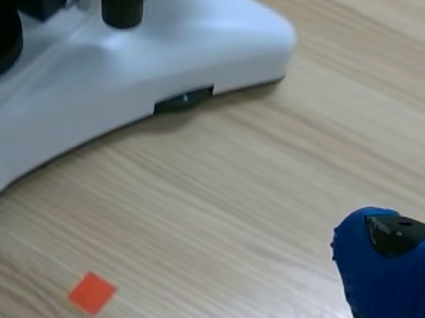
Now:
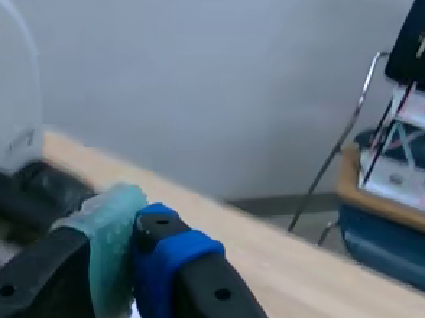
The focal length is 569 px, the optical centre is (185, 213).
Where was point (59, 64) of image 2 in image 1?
out of view
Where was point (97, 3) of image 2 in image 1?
out of view
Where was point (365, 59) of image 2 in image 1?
out of view
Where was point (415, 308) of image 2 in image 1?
out of view
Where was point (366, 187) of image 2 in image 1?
out of view
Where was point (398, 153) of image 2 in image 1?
out of view
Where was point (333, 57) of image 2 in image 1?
out of view
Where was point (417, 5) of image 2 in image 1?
out of view
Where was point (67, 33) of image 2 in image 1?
out of view
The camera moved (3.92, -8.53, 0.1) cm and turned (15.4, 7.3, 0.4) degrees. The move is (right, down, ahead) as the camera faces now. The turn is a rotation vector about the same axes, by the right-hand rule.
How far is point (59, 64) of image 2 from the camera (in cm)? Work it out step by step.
Same point in image 1: out of view, so can't triangulate
Depth ≈ 130.2 cm
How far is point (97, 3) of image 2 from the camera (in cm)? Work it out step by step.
Same point in image 1: out of view, so can't triangulate
Depth ≈ 121.6 cm
